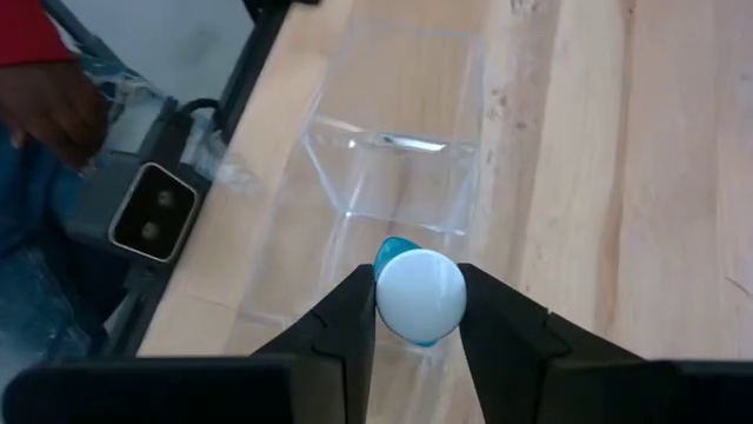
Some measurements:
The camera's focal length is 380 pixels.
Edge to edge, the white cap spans 2.2 centimeters.
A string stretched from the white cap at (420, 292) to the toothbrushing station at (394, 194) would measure 12.7 centimeters.
